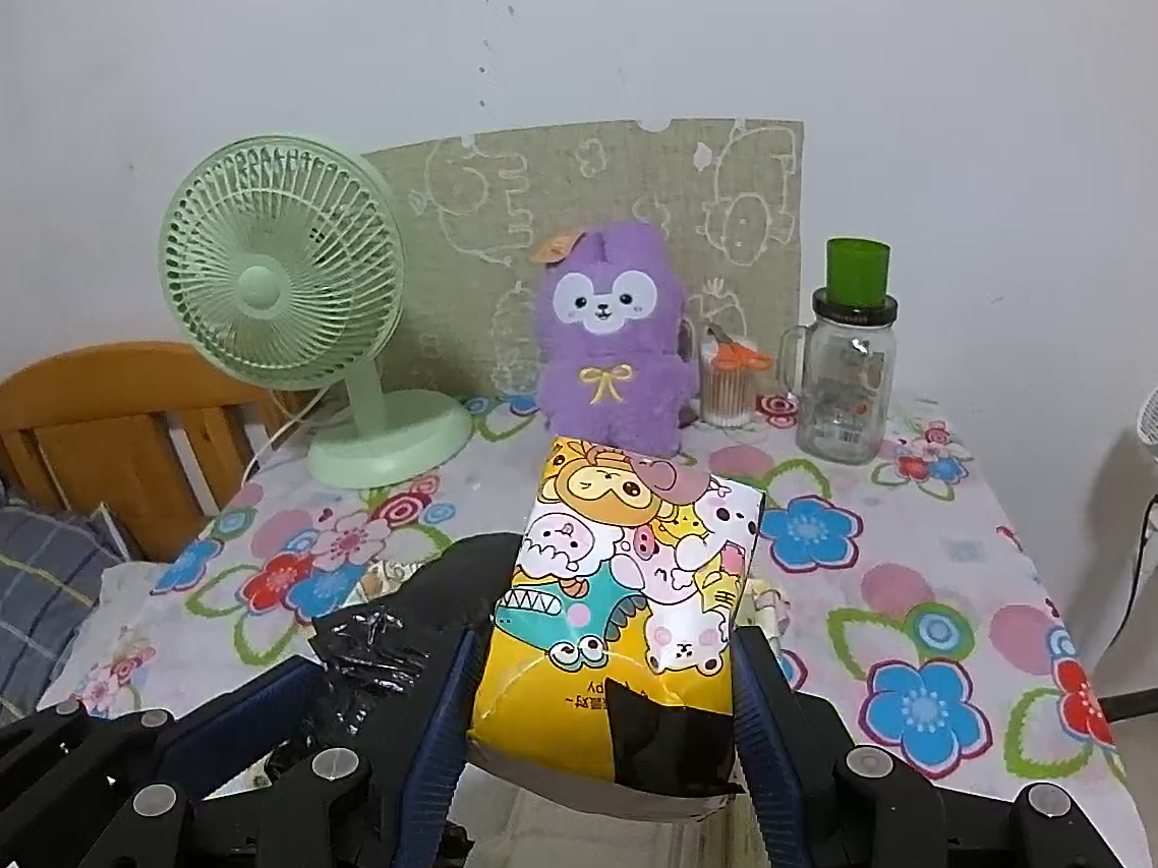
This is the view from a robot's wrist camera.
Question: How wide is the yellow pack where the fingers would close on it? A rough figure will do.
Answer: approx. 42 mm

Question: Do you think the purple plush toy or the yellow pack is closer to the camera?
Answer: the yellow pack

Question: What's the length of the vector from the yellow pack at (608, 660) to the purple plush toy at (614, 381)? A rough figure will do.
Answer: approx. 432 mm

